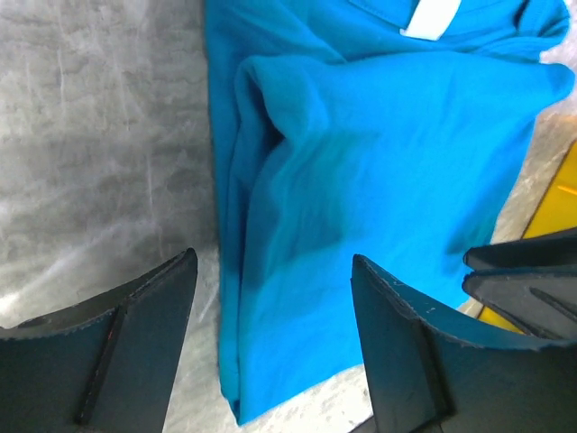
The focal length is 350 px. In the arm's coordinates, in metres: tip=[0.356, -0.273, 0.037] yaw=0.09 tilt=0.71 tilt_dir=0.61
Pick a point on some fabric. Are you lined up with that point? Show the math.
Fabric: pixel (373, 142)
Spot straight below the gripper: (272, 259)
Error right in the picture ≈ 0.051 m
Error up in the picture ≈ 0.042 m
Picture right, in the arm's axes = (cos(yaw), sin(yaw)) = (cos(0.09), sin(0.09)) = (0.996, 0.090)
Picture up, in the arm's axes = (-sin(yaw), cos(yaw)) = (-0.090, 0.996)
Move = error right × picture right + error up × picture up = 0.051 × (0.996, 0.090) + 0.042 × (-0.090, 0.996) = (0.047, 0.046) m
New position = tip + move = (0.356, -0.273) + (0.047, 0.046) = (0.403, -0.227) m
Length of the move = √(0.047² + 0.046²) = 0.066 m
Lined up (within 0.02 m)? 0.066 ≥ 0.02, so no
